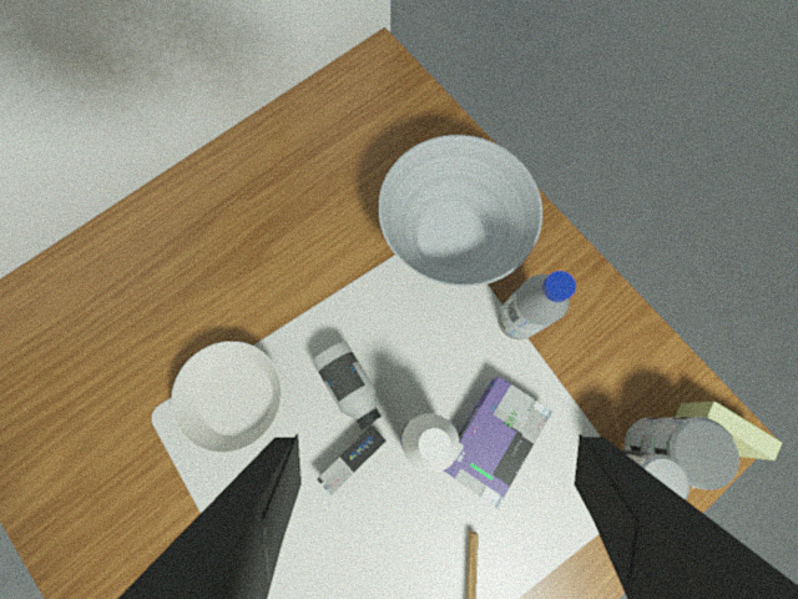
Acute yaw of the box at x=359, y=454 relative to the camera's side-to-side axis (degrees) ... 44
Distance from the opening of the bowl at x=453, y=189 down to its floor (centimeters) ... 9.1
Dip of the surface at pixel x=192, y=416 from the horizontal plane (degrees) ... 60
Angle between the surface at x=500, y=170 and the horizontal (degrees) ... 62
